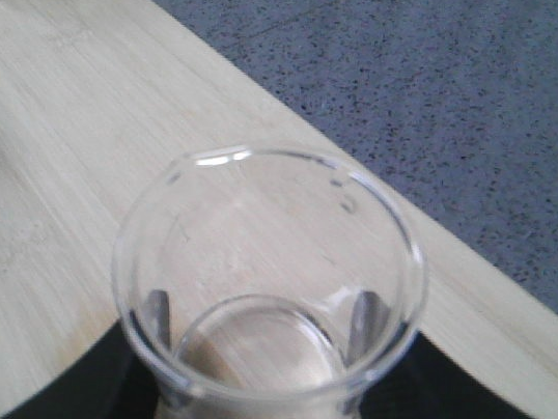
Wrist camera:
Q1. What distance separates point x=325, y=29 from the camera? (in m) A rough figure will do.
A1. around 0.27 metres

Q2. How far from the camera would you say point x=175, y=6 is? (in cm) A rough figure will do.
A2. around 28 centimetres

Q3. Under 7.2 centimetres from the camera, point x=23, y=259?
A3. no

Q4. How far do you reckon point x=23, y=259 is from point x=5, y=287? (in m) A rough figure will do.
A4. around 0.01 metres

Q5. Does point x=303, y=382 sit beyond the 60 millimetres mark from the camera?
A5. yes

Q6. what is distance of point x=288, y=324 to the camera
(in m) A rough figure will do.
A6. around 0.10 metres

